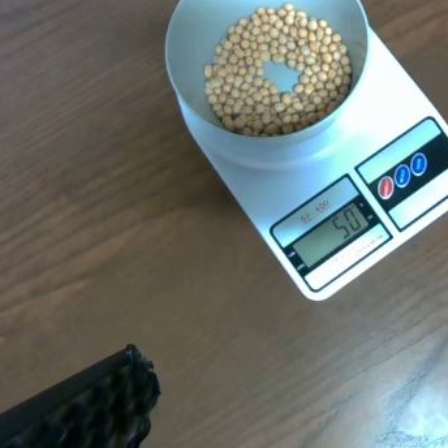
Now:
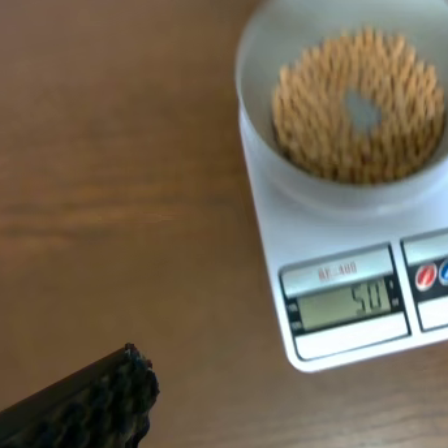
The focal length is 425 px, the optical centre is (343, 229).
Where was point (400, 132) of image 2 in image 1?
[319, 80]
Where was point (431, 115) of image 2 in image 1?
[338, 58]
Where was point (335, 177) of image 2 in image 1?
[281, 134]
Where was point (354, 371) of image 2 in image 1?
[361, 285]
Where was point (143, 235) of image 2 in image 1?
[147, 250]
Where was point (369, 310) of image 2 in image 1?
[352, 232]
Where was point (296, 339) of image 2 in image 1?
[305, 277]
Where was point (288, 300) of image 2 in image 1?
[286, 250]
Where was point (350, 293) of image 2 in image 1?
[333, 225]
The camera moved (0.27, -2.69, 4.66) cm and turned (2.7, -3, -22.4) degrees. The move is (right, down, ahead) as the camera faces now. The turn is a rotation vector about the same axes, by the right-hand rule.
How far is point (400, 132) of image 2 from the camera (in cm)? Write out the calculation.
In image 1: (319, 80)
Lens distortion: small
With the camera's turn undone = (319, 80) rotated by (-2.7, 3, 22.4) degrees = (395, 108)
Shift in y = 108 − 132 = -24 px
Pixels from centre = 108 − 229 = -121 px
Depth = (focal length × move down − pixels from centre × move ahead) / shift = (425 × (-2.69) − (-121) × 4.66) / (-24) = (-1143.25 − (-563.86)) / (-24) = -579.39 / (-24) = 24.1 cm
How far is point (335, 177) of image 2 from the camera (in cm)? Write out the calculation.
In image 1: (281, 134)
Lens distortion: small
With the camera's turn undone = (281, 134) rotated by (-2.7, 3, 22.4) degrees = (340, 143)
Shift in y = 143 − 177 = -34 px
Pixels from centre = 143 − 229 = -86 px
Depth = (focal length × move down − pixels from centre × move ahead) / shift = (425 × (-2.69) − (-86) × 4.66) / (-34) = (-1143.25 − (-400.76)) / (-34) = -742.49 / (-34) = 21.8 cm
